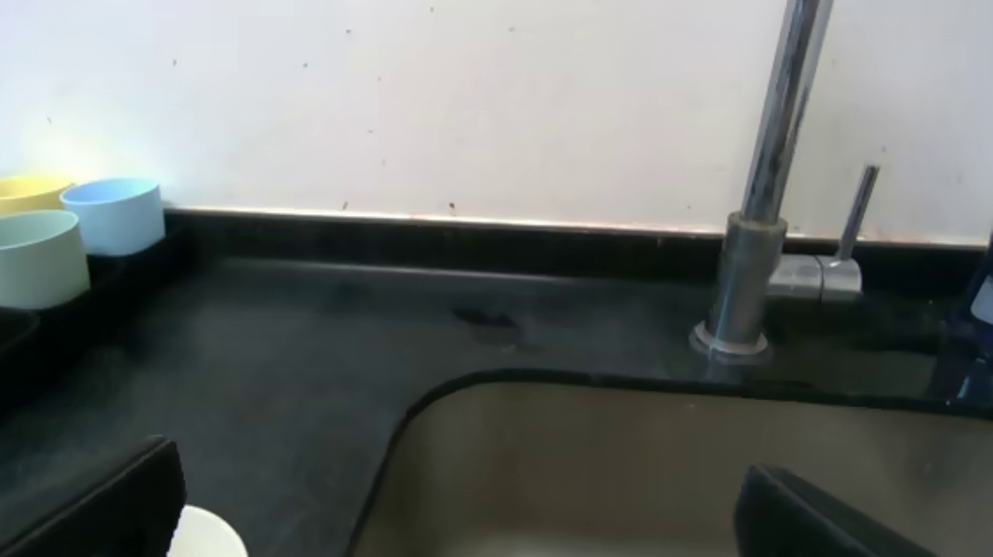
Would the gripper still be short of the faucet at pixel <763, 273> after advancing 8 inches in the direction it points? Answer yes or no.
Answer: yes
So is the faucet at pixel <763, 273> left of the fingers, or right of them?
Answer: right
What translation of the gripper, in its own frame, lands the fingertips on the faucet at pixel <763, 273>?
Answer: right: 7.9 inches; down: 4.0 inches; forward: 10.8 inches
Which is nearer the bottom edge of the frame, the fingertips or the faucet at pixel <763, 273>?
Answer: the fingertips
